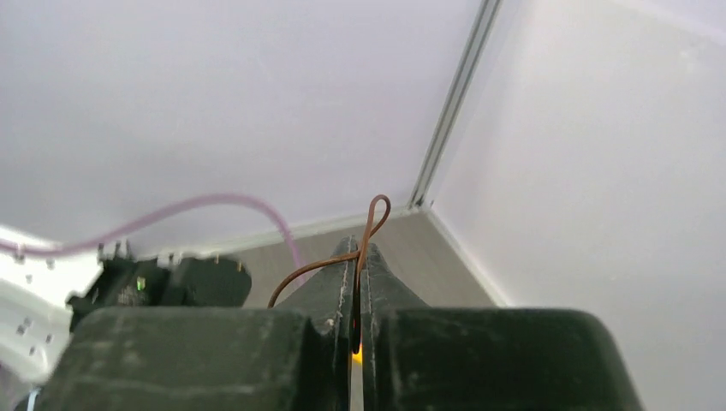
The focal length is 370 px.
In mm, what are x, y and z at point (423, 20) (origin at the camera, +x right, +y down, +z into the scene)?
(112, -359, 708)

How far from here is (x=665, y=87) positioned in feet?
1.68

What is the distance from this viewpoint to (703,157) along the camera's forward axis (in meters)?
0.49

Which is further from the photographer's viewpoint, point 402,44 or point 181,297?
point 402,44

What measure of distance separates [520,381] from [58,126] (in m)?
0.74

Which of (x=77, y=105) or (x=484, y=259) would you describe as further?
(x=484, y=259)

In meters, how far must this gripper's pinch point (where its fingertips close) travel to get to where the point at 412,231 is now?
0.81

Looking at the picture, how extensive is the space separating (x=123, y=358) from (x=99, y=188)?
0.78 meters

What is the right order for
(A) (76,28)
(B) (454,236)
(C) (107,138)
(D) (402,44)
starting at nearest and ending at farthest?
(A) (76,28)
(C) (107,138)
(D) (402,44)
(B) (454,236)

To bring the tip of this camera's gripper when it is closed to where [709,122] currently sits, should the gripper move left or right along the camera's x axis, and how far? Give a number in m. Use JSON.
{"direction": "right", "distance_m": 0.452}

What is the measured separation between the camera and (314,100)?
2.390 ft

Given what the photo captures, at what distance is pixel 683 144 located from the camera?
505mm

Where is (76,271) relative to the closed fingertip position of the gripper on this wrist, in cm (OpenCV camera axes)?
(-26.0, 4.2, 18.5)

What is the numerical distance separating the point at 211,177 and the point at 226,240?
0.19 metres

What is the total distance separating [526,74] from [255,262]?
2.170 ft

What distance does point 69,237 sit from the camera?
0.70 m

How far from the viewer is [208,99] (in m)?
0.64

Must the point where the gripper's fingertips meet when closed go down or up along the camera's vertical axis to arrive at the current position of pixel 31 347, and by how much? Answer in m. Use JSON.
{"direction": "down", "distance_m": 0.140}

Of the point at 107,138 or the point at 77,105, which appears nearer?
the point at 77,105

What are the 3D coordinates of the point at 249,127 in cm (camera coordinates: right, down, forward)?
(-22.1, -15.2, 70.7)

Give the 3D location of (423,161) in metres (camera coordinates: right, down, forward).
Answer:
(0.156, -0.121, 0.992)

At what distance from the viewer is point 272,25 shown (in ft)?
1.97

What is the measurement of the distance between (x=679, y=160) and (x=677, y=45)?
15.4 cm

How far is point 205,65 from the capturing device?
598 millimetres

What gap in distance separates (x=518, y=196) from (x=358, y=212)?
1.383ft

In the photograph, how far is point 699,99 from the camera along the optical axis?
48.3 cm

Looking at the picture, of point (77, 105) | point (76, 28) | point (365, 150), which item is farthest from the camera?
point (365, 150)
